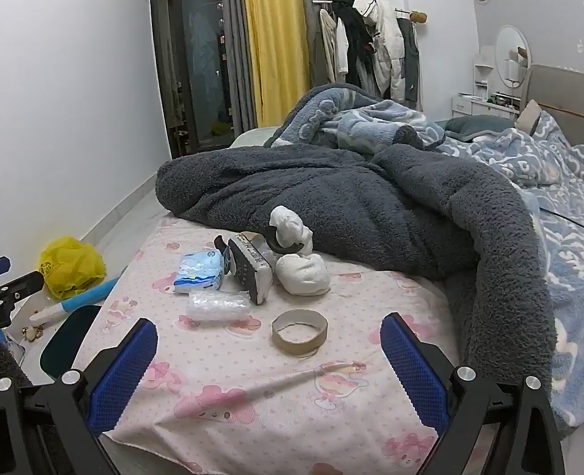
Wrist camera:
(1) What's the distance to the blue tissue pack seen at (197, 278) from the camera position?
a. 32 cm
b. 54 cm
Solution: a. 32 cm
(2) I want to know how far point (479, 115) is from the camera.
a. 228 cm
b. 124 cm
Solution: b. 124 cm
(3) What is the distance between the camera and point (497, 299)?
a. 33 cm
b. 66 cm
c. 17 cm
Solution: c. 17 cm
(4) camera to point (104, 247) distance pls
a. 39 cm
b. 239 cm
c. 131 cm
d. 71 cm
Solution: c. 131 cm
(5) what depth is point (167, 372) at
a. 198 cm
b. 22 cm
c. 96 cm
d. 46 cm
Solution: b. 22 cm
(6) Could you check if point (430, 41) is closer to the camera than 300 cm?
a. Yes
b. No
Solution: a. Yes
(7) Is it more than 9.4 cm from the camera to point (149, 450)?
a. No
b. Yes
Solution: b. Yes
